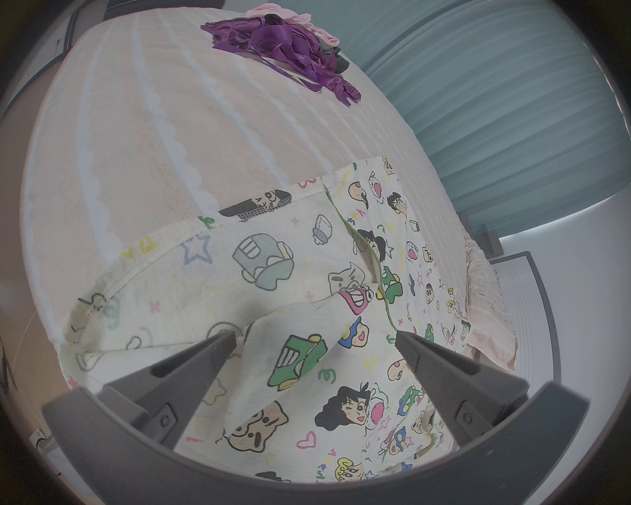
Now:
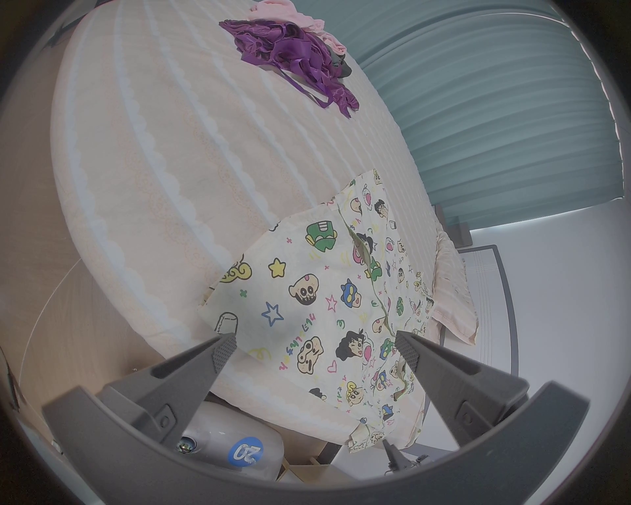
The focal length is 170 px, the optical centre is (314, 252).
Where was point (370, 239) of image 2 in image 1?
[381, 240]
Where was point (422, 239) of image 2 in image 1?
[450, 248]
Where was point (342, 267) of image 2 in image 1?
[333, 281]
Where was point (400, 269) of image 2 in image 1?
[428, 285]
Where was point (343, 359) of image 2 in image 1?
[330, 428]
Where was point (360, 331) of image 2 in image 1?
[363, 387]
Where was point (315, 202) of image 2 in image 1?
[286, 180]
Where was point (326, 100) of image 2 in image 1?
[317, 84]
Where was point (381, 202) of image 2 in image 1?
[396, 196]
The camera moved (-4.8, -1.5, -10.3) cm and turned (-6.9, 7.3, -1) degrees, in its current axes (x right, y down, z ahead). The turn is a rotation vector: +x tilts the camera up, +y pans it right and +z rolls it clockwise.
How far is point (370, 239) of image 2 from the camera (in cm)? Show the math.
In image 1: (381, 240)
Lens distortion: small
Without the rotation = (381, 240) rotated by (6.9, -7.3, 1) degrees = (358, 221)
Parallax in y = 221 - 239 = -18 px
Pixels from centre = 221 - 252 = -31 px
Depth = (focal length × move down - pixels from centre × move ahead) / parallax = (170 × (-1.5) - (-31) × (-10.3)) / (-18) = (-255 - 319.3) / (-18) = -574.3 / (-18) = 31.9 cm
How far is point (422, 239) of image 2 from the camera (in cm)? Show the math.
In image 1: (450, 248)
Lens distortion: too large to triangulate
Depth by eye ≈ 68.1 cm
